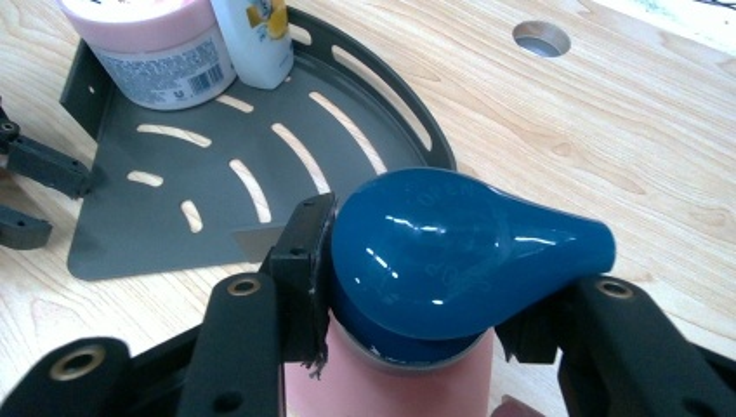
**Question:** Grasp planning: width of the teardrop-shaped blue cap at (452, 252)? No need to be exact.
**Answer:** 2 in

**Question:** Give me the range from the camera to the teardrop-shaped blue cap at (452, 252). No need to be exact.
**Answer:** 3 in

